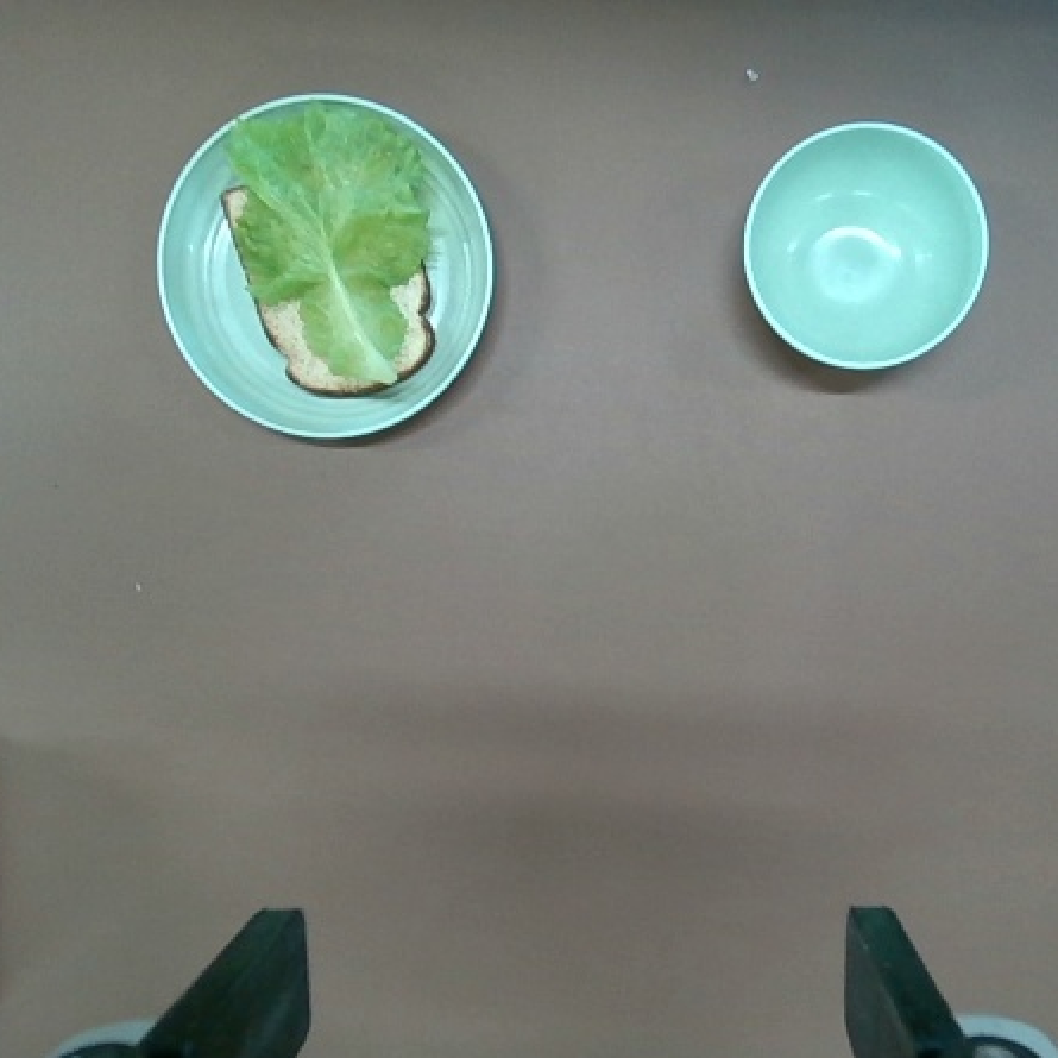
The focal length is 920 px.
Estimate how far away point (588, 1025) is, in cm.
59.9
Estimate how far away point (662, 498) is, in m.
0.57
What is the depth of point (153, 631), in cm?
58.4
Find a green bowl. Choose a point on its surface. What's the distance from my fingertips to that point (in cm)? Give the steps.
Where the fingertips would meet: at (579, 929), depth ≈ 16.4 cm
Green bowl: at (864, 248), depth ≈ 54.6 cm
Forward = object depth − fingertip depth = 54.6 − 16.4 = 38.2 cm
Right of the fingertips ≈ 14.5 cm
Down from the fingertips ≈ -26.0 cm
Distance = √(forward² + right² + down²) = √(38.2² + 14.5² + (-26.0)²) = 48.4 cm
